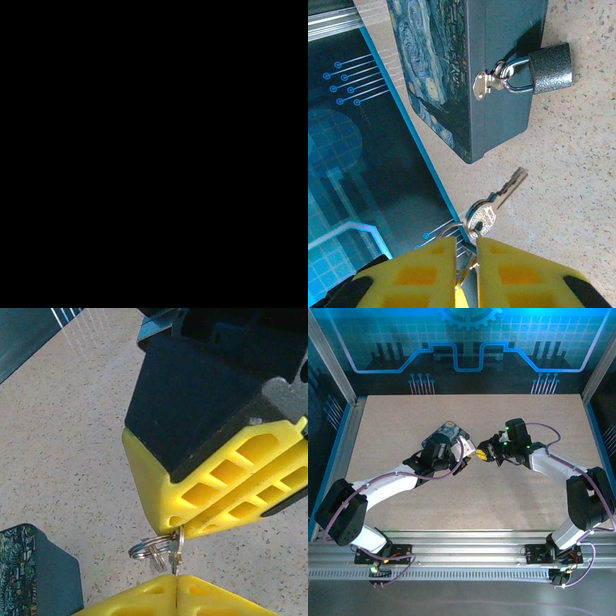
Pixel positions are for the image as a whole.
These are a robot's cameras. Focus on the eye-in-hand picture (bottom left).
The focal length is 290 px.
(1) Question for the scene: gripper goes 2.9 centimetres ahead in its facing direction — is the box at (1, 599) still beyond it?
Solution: yep
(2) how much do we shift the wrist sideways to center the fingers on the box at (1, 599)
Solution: For the box at (1, 599): 11.5 centimetres to the left.
